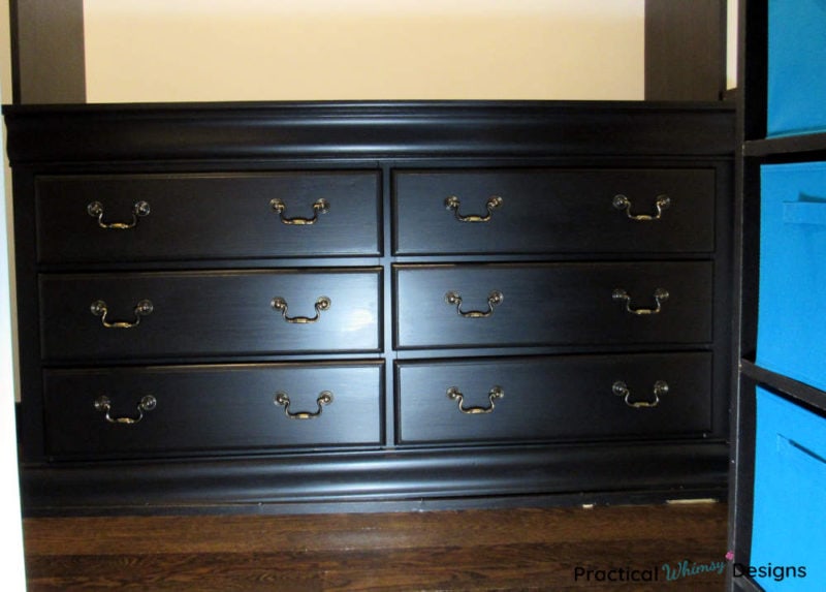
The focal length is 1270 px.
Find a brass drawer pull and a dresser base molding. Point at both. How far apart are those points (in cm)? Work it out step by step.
Brass drawer pull: pixel (118, 225), depth ≈ 258.1 cm
Dresser base molding: pixel (383, 478), depth ≈ 264.7 cm
Gap across the image ≈ 75.0 cm
Depth gap = 264.7 − 258.1 = 6.6 cm
Total distance = √(gap across the image² + depth gap²) = √(75.0² + 6.6²) = 75.3 cm
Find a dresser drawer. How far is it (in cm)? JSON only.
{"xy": [205, 215], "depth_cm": 258.7}
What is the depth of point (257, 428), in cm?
263.1
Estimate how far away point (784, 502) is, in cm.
186.5
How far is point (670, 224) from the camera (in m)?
2.658
